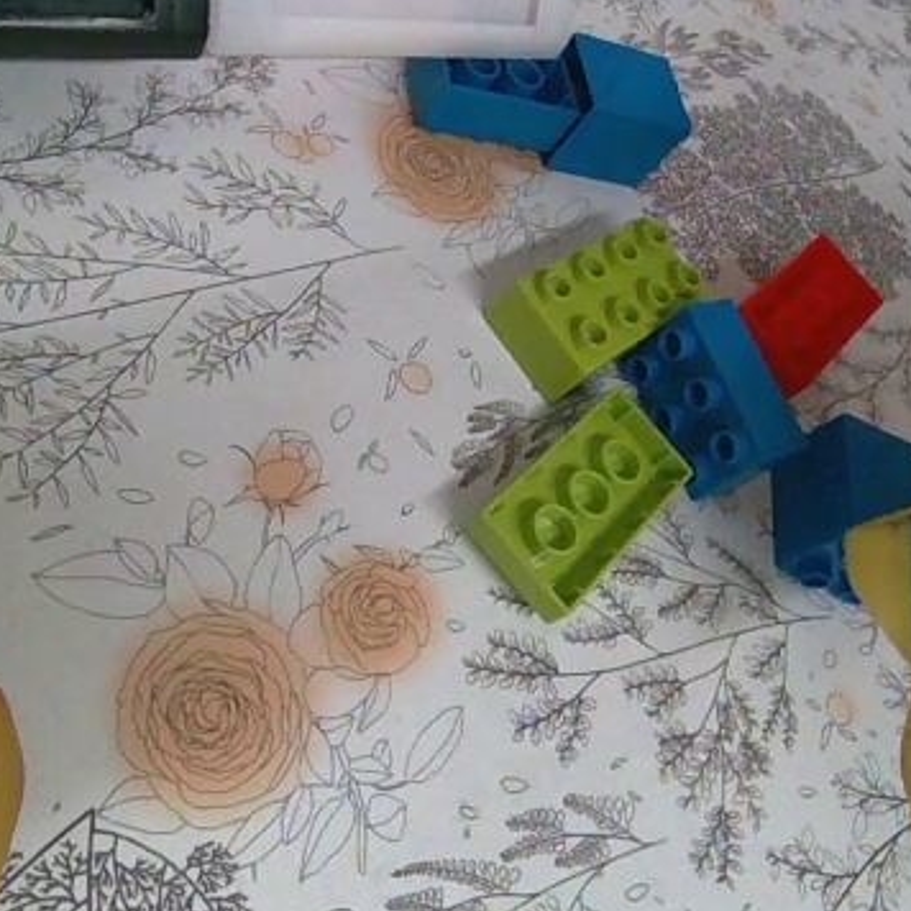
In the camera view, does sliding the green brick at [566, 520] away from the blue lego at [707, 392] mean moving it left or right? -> left
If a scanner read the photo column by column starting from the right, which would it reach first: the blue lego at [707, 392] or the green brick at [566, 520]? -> the blue lego
